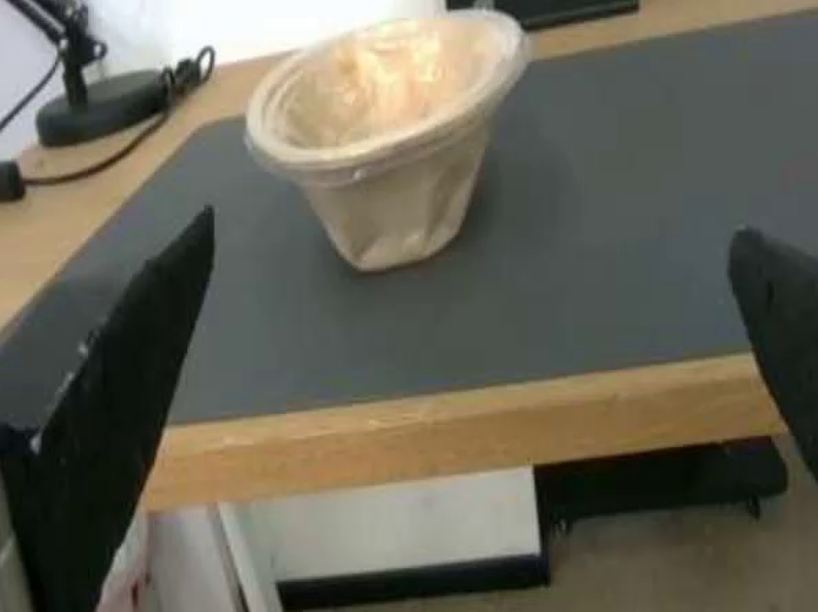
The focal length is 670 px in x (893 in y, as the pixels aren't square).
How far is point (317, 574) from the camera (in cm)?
125.8
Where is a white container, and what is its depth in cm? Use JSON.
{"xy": [316, 120], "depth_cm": 40.2}
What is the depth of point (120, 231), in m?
0.467
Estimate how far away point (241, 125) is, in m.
0.621
